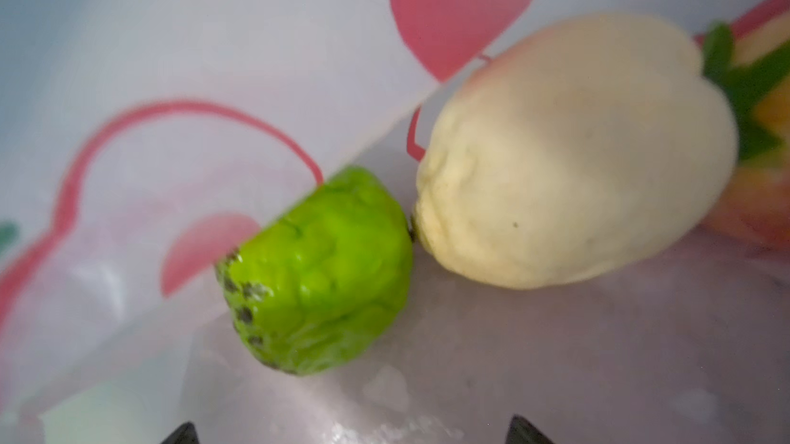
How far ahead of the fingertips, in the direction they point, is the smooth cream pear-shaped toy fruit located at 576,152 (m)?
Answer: 0.014 m
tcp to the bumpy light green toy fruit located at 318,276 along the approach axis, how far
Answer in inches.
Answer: 0.7 in
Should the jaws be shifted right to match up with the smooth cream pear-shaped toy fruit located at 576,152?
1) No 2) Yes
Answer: 2) Yes
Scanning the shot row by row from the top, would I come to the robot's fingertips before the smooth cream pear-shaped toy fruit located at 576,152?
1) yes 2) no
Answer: 2) no
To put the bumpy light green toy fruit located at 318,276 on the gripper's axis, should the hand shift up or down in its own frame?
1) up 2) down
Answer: 1) up
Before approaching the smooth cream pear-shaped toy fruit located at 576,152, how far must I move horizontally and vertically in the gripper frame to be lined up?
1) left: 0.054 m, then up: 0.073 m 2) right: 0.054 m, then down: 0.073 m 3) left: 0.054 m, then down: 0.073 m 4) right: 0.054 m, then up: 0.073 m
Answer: 4) right: 0.054 m, then up: 0.073 m
